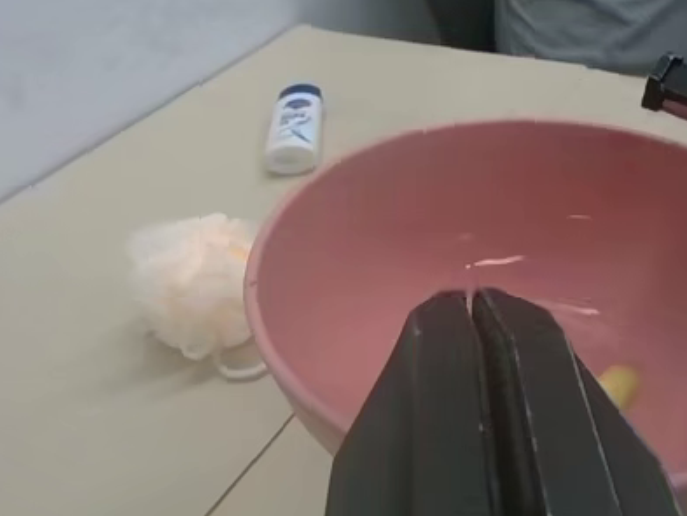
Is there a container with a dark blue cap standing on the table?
Yes, a white container with a dark blue cap is standing on the table.

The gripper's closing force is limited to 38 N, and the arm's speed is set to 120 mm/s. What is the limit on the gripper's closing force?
38 N

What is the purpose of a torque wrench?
A torque wrench is used to tighten a fastener to a specified torque.

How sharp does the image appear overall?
The image appears somewhat soft and lacks fine detail.

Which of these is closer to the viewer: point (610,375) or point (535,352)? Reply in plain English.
It's point (535,352).

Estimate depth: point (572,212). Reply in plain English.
Maybe 8.1 in.

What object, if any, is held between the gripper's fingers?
Nothing visible

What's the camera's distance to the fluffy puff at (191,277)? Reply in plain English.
Somewhere near 15.9 in.

